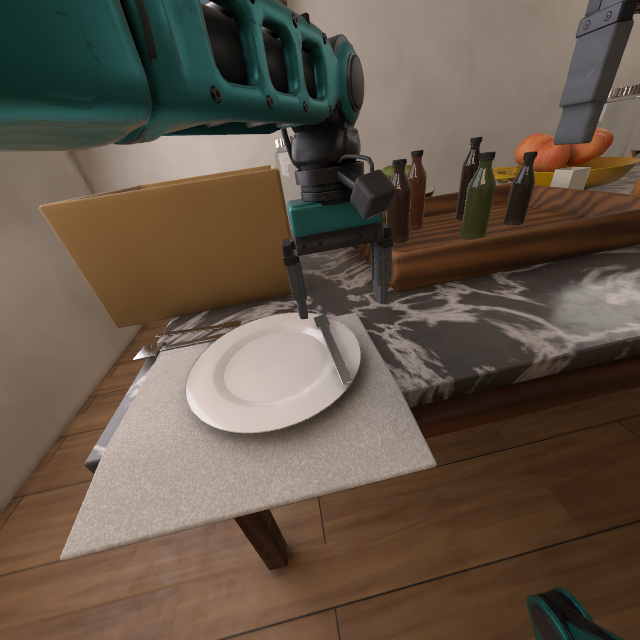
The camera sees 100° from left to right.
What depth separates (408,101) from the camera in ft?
6.499

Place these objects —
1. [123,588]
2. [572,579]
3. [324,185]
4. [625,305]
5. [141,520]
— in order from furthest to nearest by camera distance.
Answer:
[123,588], [572,579], [625,305], [141,520], [324,185]

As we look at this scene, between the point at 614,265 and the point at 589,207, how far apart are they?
0.356 metres

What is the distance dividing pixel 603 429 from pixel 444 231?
992 millimetres

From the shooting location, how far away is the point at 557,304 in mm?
496

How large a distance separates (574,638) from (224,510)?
0.498 meters

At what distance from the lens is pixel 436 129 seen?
2.105m

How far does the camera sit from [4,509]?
3.494ft

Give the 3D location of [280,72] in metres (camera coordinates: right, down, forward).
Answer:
(-0.023, -0.145, 0.156)

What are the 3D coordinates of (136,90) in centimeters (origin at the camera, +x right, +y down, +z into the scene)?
(-5.6, -7.0, 8.1)

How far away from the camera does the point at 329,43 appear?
18.6 cm

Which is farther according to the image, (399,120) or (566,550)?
(399,120)

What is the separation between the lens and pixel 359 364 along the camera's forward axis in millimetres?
395

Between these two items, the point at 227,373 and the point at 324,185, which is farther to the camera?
the point at 227,373

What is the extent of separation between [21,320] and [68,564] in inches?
42.67

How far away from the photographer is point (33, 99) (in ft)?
0.209

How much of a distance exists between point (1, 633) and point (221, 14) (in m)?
1.495

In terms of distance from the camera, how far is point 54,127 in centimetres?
7.6

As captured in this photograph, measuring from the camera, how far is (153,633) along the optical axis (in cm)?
72.2

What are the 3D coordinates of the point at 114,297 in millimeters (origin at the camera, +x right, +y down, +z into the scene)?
(-467, -51, 604)

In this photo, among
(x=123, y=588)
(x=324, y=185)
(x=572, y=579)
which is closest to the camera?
(x=324, y=185)

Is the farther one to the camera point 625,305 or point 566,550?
point 566,550

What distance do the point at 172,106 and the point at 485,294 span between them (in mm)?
611
